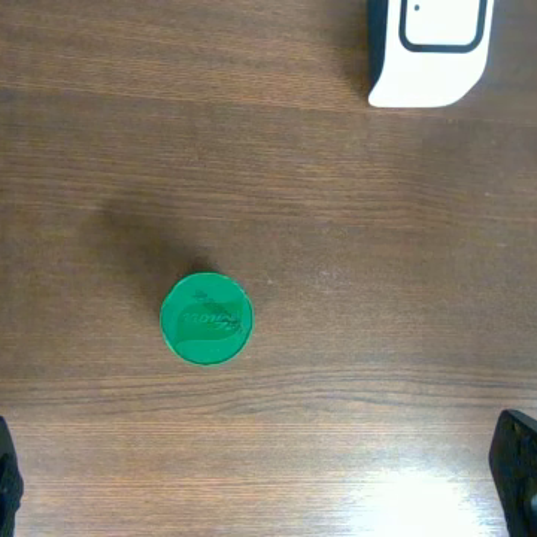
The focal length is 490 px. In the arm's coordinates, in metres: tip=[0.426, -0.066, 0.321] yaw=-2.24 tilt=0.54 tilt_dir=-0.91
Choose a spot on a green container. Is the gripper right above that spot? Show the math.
Green container: at (206, 318)
Going straight down, the gripper lands at: (206, 340)
Error right in the image: about 0.000 m
Error up in the image: about 0.016 m
Image right, in the arm's axes = (cos(yaw), sin(yaw)) = (cos(-2.24), sin(-2.24)) = (-0.620, -0.784)
Image up, in the arm's axes = (-sin(yaw), cos(yaw)) = (0.784, -0.620)
Move = error right * image right + error up * image up = 0.000 * (-0.620, -0.784) + 0.016 * (0.784, -0.620) = (0.013, -0.010) m
New position = tip + move = (0.426, -0.066) + (0.013, -0.010) = (0.439, -0.076) m
Length of the move = sqrt(0.013^2 + (-0.010)^2) = 0.016 m
Lined up (within 0.02 m)? 0.016 < 0.02, so yes
